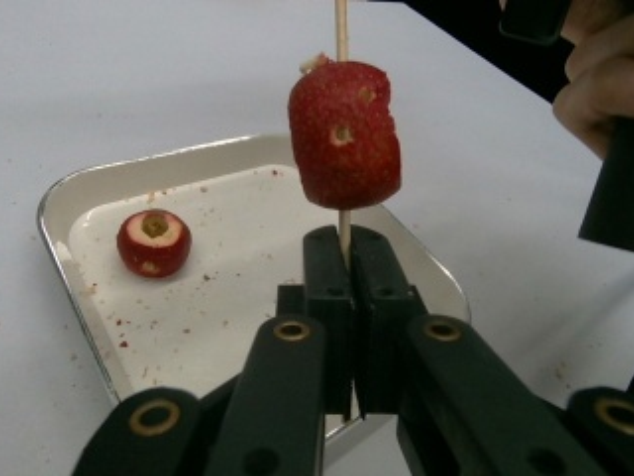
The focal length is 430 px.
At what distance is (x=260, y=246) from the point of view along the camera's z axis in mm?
206

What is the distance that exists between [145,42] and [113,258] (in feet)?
0.69

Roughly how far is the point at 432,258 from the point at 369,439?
89 millimetres

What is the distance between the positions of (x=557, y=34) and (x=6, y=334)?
0.21 metres

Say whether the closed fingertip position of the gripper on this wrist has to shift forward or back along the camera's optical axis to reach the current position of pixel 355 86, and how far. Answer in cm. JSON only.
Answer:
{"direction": "back", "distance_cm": 4.0}

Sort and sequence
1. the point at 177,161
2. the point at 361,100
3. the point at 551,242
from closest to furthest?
the point at 361,100, the point at 177,161, the point at 551,242

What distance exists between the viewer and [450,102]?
0.39 meters

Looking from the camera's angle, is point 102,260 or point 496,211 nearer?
point 102,260

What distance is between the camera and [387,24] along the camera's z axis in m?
0.49

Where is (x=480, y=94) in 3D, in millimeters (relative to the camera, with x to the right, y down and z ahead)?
(156, -138, 418)

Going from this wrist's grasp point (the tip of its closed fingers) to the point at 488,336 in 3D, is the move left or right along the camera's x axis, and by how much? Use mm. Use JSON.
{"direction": "right", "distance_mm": 79}

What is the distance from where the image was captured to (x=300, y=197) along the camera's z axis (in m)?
0.24

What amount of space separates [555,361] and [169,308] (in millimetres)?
183

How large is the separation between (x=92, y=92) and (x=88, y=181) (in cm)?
10.1

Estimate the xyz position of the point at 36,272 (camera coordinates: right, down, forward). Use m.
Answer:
(-0.113, 0.014, 0.168)

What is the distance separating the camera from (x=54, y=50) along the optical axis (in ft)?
0.91

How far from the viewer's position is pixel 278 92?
31.7 cm

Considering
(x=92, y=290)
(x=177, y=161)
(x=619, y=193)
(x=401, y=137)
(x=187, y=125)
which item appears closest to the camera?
(x=619, y=193)

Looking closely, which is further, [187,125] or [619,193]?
[187,125]

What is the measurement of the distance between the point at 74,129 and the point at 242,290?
138 mm

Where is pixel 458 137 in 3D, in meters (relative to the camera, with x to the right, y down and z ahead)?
(0.112, -0.080, 0.346)

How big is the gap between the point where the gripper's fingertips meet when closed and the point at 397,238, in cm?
11.4

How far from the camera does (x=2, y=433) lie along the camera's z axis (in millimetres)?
128

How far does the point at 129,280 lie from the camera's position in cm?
17.4

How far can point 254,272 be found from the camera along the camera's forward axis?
195 mm

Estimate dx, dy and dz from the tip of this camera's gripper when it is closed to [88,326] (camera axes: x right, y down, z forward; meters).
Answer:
(-0.082, 0.022, 0.028)

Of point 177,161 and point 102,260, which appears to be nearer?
point 102,260
